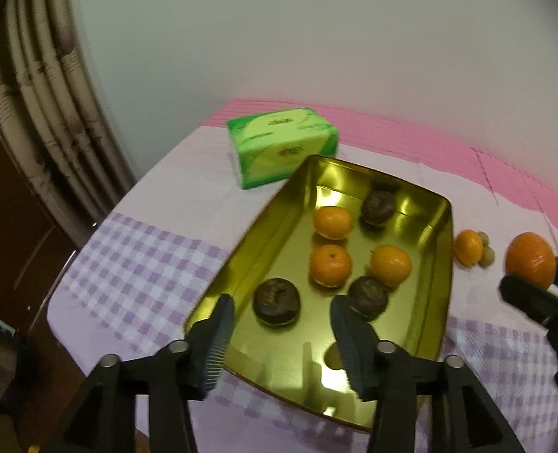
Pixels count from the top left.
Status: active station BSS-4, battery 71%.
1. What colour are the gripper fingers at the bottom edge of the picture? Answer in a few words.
black
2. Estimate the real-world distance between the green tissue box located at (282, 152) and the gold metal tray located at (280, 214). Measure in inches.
3.3 inches
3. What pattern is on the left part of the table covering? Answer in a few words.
checked (gingham)
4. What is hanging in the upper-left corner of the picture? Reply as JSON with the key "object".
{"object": "curtain"}
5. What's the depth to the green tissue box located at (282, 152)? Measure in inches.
11.2 inches
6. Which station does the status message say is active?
The active station is BSS-4.
